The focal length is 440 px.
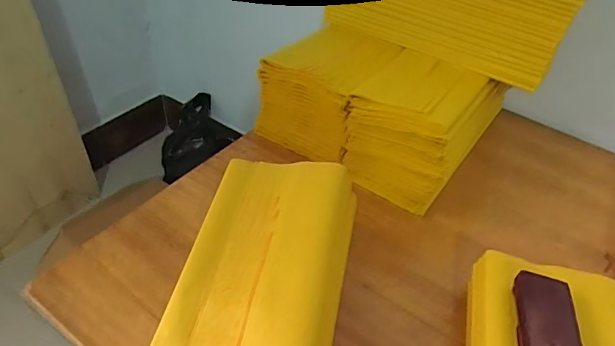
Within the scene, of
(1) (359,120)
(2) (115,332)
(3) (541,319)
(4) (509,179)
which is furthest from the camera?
(4) (509,179)

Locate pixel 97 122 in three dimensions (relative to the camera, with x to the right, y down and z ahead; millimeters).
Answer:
(-553, -132, 1164)

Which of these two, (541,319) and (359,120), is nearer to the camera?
(541,319)

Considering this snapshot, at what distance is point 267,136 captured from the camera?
0.630 metres

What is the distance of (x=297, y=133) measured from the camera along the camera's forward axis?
59.2 centimetres

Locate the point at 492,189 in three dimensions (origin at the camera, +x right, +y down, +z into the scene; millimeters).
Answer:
(249, 22, 594)

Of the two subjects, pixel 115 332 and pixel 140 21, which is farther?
pixel 140 21

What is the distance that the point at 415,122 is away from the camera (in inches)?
18.96

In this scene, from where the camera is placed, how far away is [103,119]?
117.6 cm

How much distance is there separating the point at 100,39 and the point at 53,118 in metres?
0.257

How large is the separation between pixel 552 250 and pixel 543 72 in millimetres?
216

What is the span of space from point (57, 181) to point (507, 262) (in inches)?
37.66

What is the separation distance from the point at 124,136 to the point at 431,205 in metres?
0.976

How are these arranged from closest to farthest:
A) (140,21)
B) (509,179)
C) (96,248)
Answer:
(96,248) → (509,179) → (140,21)

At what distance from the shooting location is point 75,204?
3.429 feet

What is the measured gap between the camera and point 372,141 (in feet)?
1.756

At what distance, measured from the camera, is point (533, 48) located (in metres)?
0.549

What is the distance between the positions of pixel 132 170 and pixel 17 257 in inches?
15.49

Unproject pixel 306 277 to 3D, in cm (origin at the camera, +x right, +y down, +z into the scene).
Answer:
(-0.1, 8.2, 34.9)

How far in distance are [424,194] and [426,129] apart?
0.089 m

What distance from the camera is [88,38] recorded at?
1.064 meters

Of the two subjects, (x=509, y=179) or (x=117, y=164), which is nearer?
(x=509, y=179)

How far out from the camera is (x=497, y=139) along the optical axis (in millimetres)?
670
